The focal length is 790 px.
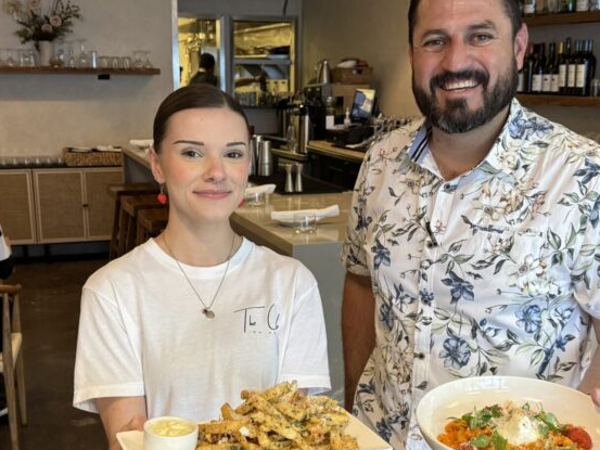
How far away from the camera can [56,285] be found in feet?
21.0

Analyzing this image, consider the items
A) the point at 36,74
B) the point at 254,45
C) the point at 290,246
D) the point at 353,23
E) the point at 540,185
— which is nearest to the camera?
the point at 540,185

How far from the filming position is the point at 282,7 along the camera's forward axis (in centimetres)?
1000

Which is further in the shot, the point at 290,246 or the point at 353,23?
the point at 353,23

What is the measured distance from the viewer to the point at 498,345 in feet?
4.66

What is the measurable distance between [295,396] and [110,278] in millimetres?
379

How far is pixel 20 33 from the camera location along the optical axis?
7.05 m

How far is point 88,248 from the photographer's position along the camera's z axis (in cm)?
755

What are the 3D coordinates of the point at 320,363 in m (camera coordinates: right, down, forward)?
(0.04, 0.26, 1.46)

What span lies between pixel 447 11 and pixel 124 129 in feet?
21.5

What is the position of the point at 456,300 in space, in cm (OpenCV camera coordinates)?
(28, 14, 143)

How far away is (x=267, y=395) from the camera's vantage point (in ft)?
4.21

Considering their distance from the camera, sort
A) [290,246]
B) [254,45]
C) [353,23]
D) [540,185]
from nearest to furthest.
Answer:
1. [540,185]
2. [290,246]
3. [353,23]
4. [254,45]

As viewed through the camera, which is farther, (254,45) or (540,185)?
(254,45)

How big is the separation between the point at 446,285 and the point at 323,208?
2035 mm

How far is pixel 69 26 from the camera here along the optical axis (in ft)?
23.6

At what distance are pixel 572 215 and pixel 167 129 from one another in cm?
72

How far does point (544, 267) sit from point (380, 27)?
22.7 feet

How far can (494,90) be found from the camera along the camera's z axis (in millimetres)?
1391

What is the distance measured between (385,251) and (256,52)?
351 inches

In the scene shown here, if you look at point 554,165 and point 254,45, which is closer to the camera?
point 554,165

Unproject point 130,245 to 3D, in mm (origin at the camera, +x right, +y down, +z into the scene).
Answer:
(-1270, 155, 5869)

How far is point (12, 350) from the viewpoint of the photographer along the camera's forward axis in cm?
349
